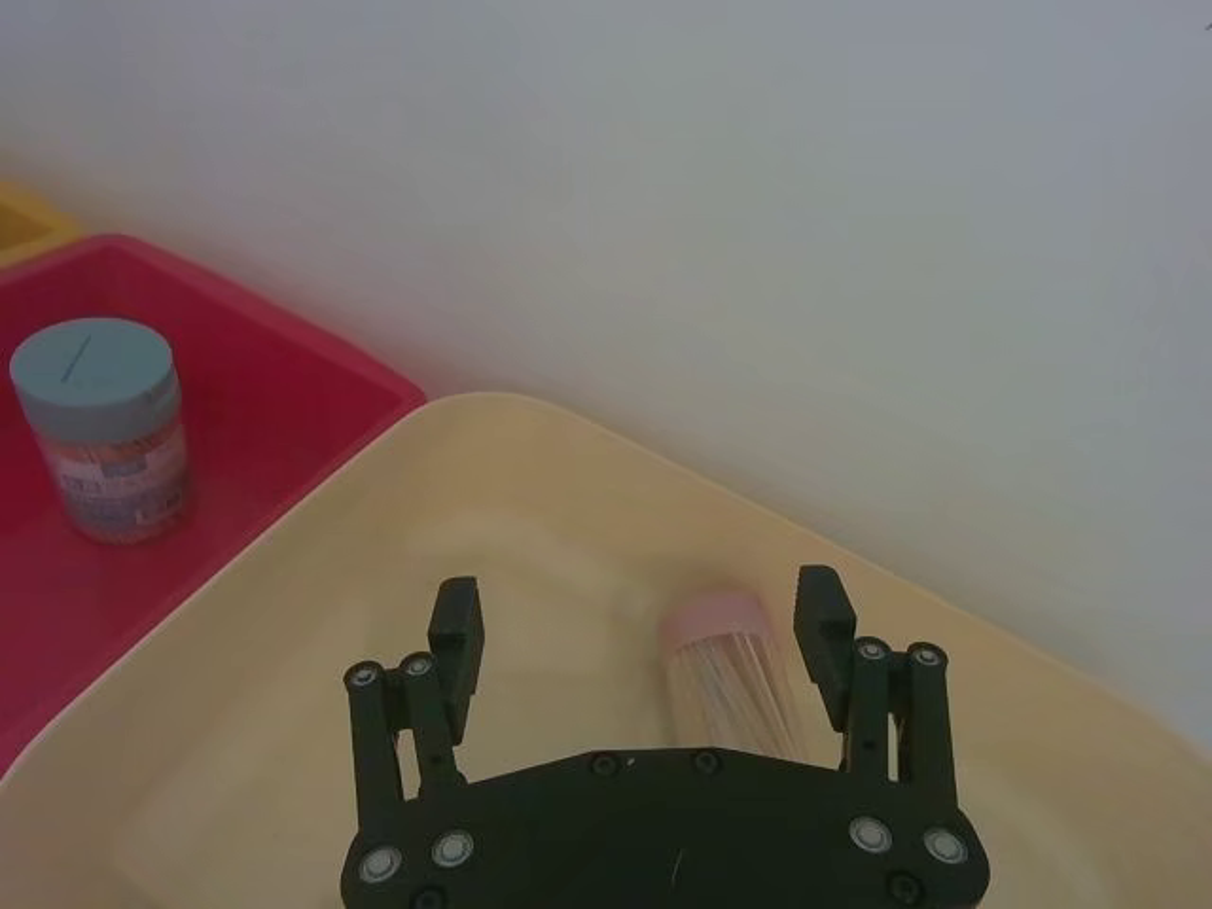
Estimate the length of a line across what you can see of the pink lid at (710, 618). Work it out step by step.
Real size ≈ 4.5 cm
Endpoints: (662, 627), (764, 609)
Size in the image = √((764 − 662)² + (627 − 609)²) = 104 px
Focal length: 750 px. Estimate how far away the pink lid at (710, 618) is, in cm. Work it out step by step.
Depth = focal length × real size / size in the image = 750 × 4.5 / 104 = 32.5 cm
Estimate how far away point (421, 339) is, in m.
0.35
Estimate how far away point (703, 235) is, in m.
0.27
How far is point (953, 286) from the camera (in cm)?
24.3
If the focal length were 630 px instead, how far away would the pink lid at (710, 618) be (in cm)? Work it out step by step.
Depth = focal length × real size / size in the image = 630 × 4.5 / 104 = 27.3 cm
